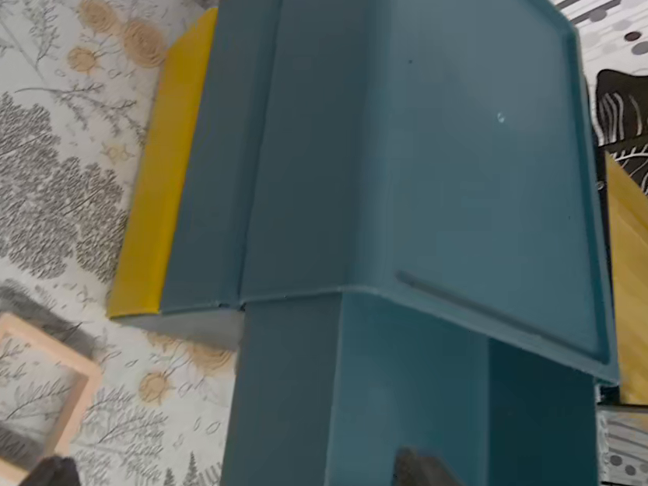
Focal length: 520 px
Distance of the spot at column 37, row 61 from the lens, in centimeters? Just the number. 32.4
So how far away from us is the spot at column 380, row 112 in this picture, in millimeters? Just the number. 207
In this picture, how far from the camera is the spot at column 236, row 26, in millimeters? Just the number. 305
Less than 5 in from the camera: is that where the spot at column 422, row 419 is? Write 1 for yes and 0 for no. 0
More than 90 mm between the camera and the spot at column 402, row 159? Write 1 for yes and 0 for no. 1
